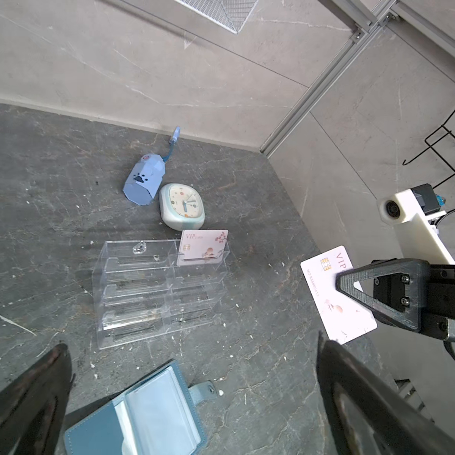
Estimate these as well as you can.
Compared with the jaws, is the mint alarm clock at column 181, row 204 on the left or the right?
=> left
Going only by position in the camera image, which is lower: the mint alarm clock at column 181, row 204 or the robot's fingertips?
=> the robot's fingertips
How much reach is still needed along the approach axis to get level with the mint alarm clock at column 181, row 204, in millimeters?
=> 421
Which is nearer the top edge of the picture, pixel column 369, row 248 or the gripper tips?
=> pixel column 369, row 248
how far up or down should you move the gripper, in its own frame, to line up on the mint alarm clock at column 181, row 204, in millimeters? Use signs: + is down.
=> 129
